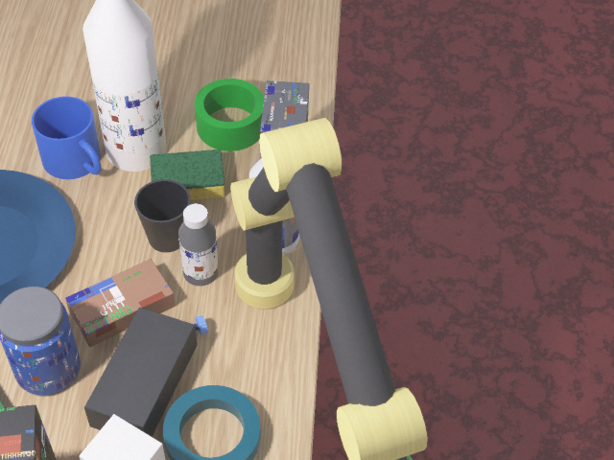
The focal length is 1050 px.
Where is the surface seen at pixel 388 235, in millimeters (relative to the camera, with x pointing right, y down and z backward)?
(181, 12, -2334)

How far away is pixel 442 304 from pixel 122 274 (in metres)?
1.025

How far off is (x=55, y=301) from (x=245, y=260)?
26.6cm

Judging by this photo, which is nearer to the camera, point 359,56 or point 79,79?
point 79,79

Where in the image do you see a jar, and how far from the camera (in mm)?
(38, 340), 1183 mm

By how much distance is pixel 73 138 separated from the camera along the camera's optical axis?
4.684 feet

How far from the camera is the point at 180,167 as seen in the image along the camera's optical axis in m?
1.466

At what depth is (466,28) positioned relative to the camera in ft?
9.071

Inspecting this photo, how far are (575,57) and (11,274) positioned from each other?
1.788 meters

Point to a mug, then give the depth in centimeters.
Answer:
[70,150], 144.3 centimeters

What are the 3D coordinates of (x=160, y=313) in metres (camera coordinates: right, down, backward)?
(-0.181, 0.104, -1.295)

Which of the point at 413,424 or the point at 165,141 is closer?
the point at 413,424

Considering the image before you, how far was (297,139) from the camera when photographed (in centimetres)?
98.9

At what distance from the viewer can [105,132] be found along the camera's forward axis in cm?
146.0

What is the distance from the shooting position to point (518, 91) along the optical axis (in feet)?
8.610

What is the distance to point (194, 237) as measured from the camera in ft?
4.285

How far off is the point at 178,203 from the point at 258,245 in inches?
7.06

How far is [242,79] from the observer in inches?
63.85
